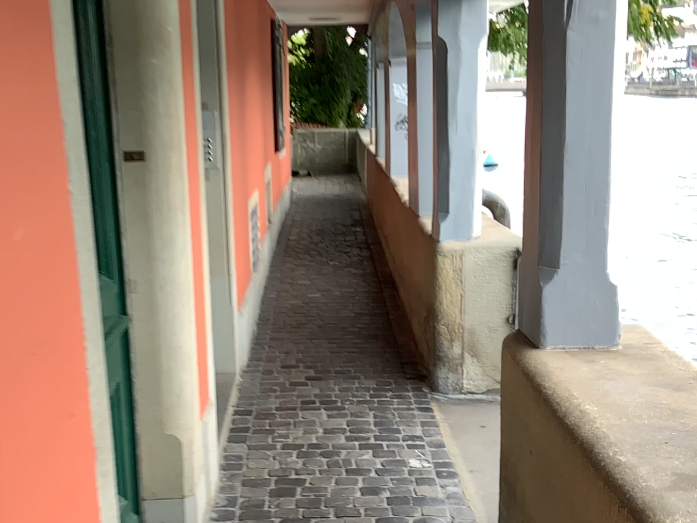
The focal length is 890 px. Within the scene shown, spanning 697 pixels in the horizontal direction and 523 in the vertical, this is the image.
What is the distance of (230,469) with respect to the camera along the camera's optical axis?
3494 millimetres

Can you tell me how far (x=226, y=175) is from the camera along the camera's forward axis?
169 inches

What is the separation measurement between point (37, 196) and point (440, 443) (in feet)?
9.19

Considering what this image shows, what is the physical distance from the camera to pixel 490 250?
431 centimetres

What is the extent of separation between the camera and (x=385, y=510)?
3133 mm

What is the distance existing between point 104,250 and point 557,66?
1.31 meters

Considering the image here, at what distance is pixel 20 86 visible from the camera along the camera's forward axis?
121 centimetres

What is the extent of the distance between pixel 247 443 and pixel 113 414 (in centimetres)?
133

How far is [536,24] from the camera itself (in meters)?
2.46

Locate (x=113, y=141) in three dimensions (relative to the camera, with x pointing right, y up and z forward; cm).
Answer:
(-64, 33, 242)

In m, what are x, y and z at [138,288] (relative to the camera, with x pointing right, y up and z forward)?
(-0.67, -0.09, 2.82)

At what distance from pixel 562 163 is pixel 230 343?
8.42 ft

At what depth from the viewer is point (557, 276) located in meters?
2.47

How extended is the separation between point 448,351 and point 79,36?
2.69 m

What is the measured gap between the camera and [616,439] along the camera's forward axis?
5.98 ft

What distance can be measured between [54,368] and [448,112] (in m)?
3.22

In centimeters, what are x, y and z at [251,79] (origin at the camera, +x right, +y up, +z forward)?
(-54, 101, 499)

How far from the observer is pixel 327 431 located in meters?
3.91
